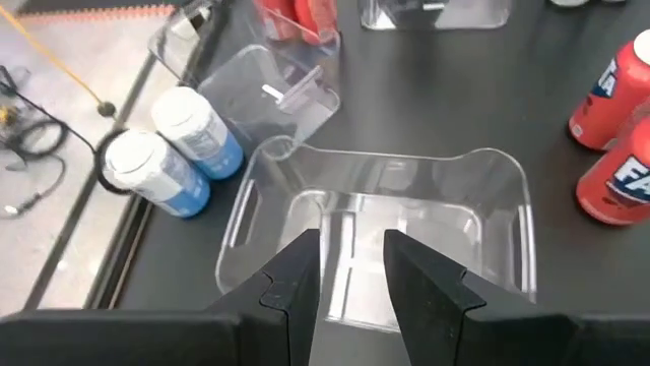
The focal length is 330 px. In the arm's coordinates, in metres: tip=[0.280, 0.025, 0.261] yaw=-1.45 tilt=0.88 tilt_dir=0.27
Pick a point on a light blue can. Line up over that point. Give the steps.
Light blue can: at (190, 125)
Where the gripper would land: (384, 332)
Error right in the picture: about -0.191 m
Error up in the picture: about 0.201 m
Picture right, in the arm's axes = (cos(yaw), sin(yaw)) = (cos(-1.45), sin(-1.45)) = (0.121, -0.993)
Picture up, in the arm's axes = (-sin(yaw), cos(yaw)) = (0.993, 0.121)
Move = error right * picture right + error up * picture up = -0.191 * (0.121, -0.993) + 0.201 * (0.993, 0.121) = (0.176, 0.214) m
Goal = tip + move = (0.280, 0.025) + (0.176, 0.214) = (0.456, 0.239) m
Length of the move = sqrt(0.176^2 + 0.214^2) = 0.277 m
Lined up before the move (within 0.02 m)? 0.277 >= 0.02, so no
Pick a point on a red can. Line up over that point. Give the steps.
Red can: at (622, 87)
Where the gripper would land: (384, 332)
Error right in the picture: about 0.246 m
Error up in the picture: about 0.199 m
Picture right, in the arm's axes = (cos(yaw), sin(yaw)) = (cos(-1.45), sin(-1.45)) = (0.121, -0.993)
Picture up, in the arm's axes = (-sin(yaw), cos(yaw)) = (0.993, 0.121)
Move = error right * picture right + error up * picture up = 0.246 * (0.121, -0.993) + 0.199 * (0.993, 0.121) = (0.227, -0.220) m
Goal = tip + move = (0.280, 0.025) + (0.227, -0.220) = (0.507, -0.195) m
Length of the move = sqrt(0.227^2 + (-0.220)^2) = 0.316 m
Lined up before the move (within 0.02 m)? 0.316 >= 0.02, so no
